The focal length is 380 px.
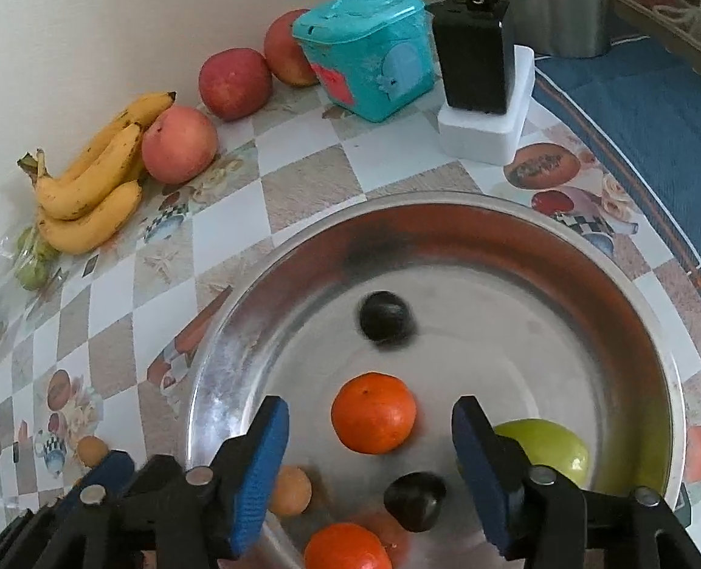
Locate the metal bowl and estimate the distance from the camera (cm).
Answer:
(636, 317), 12.2 cm

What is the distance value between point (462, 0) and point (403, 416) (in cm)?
21.6

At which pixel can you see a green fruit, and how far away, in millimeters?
[551, 448], 112 millimeters

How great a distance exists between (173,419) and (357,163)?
0.694 feet

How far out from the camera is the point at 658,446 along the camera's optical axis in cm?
10.1

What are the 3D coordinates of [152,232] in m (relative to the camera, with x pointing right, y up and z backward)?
(-0.176, 0.048, -0.296)

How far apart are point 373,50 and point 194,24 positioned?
0.799 ft

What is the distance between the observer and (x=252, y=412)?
0.188 m

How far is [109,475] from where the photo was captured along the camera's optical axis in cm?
12.9

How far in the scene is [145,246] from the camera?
0.291m

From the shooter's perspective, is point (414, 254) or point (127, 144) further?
point (127, 144)

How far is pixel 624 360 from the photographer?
12.9 cm

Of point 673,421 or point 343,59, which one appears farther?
point 343,59

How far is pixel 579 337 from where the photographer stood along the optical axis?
0.150 m

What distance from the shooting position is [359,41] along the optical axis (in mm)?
202

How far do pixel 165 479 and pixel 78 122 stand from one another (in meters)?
0.442

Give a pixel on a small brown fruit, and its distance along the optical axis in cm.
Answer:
[289,490], 14.9 cm

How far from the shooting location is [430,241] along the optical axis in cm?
18.9

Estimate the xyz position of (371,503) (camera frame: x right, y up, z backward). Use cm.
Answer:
(0.9, -10.3, -15.4)

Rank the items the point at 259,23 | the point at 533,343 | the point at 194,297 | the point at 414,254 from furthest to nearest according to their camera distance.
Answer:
the point at 259,23 > the point at 194,297 > the point at 414,254 > the point at 533,343
